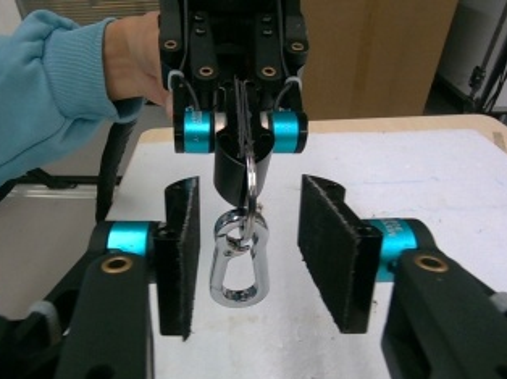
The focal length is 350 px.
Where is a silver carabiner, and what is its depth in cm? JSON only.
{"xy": [230, 247], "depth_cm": 12.2}
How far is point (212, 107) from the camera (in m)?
0.136
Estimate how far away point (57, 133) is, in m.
0.294
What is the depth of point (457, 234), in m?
0.341
